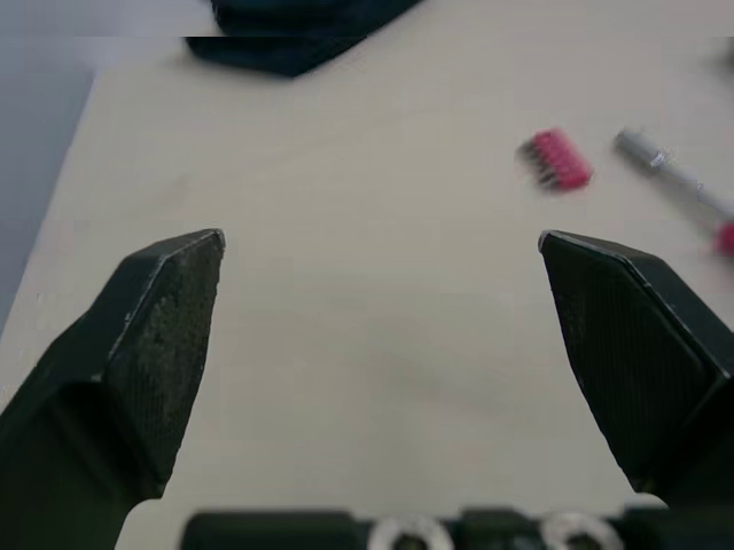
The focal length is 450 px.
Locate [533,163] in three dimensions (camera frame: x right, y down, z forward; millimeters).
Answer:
(104, -70, 281)

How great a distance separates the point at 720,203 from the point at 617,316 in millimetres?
204

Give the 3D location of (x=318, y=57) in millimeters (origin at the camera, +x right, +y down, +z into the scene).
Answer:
(-46, -199, 408)

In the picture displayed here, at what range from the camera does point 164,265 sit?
0.225ft

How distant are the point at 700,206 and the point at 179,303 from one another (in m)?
0.249

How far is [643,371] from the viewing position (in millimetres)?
65

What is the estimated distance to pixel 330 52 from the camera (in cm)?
41.1

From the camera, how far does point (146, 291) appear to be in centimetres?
6.3

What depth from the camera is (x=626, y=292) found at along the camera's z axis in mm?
69

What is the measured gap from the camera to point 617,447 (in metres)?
0.072

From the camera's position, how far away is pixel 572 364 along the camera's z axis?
8.6cm

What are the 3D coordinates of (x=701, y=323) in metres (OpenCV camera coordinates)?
(0.045, 0.007, 0.060)

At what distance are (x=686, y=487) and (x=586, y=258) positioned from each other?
0.038 meters

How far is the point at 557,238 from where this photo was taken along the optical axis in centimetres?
9.3

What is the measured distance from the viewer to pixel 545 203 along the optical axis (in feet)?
0.832

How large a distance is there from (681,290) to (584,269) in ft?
0.061

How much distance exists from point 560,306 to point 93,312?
83 millimetres
